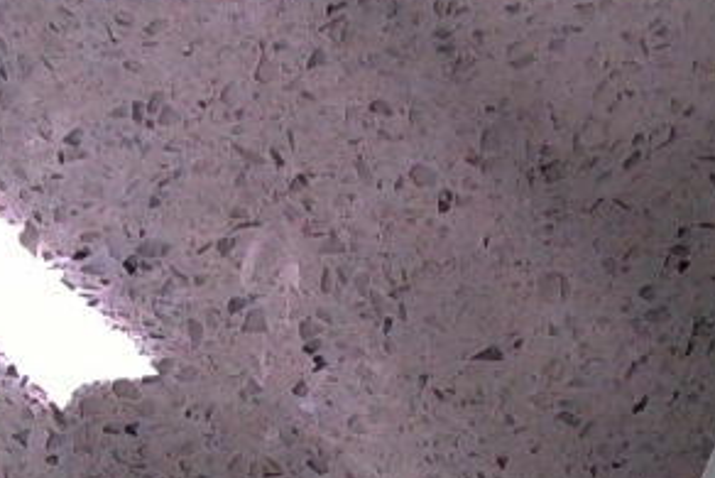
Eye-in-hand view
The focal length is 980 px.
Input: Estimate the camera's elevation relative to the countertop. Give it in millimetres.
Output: 119
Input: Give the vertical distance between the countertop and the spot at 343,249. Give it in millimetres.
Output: 0
